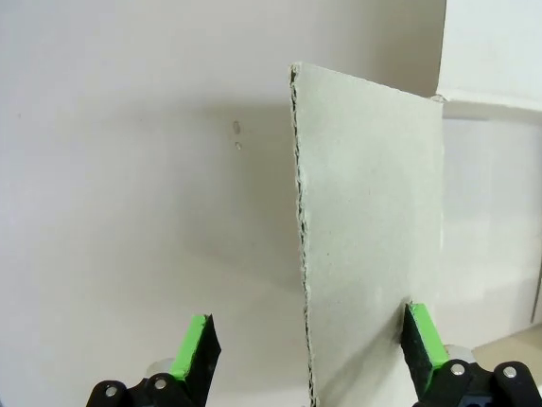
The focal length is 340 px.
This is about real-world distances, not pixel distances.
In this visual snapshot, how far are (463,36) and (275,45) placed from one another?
143 mm

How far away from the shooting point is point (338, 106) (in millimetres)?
102

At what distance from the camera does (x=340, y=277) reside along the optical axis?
0.351 ft

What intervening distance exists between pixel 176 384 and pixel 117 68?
23.5 cm

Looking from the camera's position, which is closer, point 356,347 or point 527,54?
point 356,347

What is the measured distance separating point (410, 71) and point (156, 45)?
0.683 ft

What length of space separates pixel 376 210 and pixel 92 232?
232mm

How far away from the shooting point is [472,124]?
0.886ft

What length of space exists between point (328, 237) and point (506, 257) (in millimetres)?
303

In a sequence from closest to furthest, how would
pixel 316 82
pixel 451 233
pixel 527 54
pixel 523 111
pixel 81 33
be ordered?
pixel 316 82
pixel 527 54
pixel 523 111
pixel 81 33
pixel 451 233

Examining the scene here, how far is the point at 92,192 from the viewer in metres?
0.252

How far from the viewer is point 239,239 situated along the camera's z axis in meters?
0.269

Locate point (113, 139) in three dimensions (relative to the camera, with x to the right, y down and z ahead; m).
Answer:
(-0.124, -0.050, 0.247)

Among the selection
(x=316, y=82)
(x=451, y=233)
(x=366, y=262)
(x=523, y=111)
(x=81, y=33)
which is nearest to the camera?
(x=316, y=82)

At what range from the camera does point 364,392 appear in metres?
0.125

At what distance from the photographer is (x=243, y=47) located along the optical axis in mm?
246

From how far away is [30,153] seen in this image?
0.240 m

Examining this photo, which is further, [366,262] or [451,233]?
[451,233]

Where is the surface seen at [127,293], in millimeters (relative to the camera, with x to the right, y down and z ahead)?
(-122, 75, 267)

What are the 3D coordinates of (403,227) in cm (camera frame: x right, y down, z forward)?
(5.3, 0.9, 13.0)

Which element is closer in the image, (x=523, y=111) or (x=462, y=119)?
(x=523, y=111)

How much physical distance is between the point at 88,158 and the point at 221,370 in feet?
0.713

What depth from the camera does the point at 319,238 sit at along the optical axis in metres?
0.100
